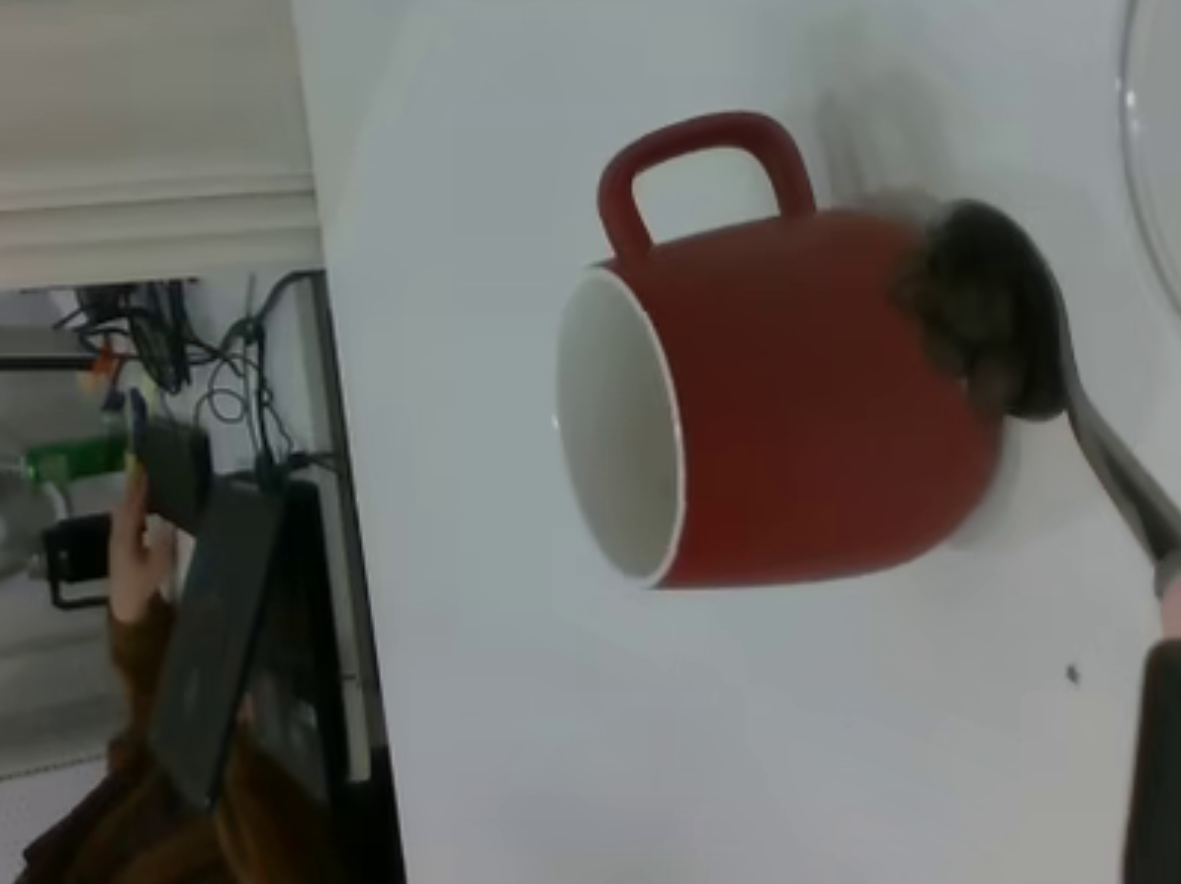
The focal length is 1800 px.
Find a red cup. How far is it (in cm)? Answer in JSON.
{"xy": [764, 425], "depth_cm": 40.3}
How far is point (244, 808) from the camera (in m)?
1.82
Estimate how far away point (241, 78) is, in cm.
105.9
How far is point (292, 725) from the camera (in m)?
1.59
